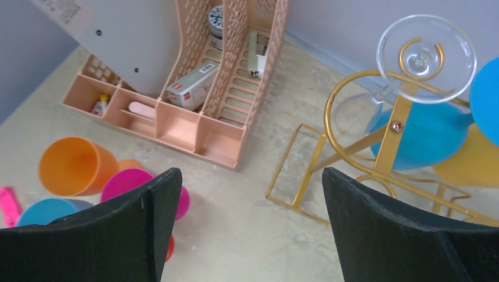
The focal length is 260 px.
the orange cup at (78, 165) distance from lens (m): 0.402
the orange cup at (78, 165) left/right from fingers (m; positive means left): 0.278
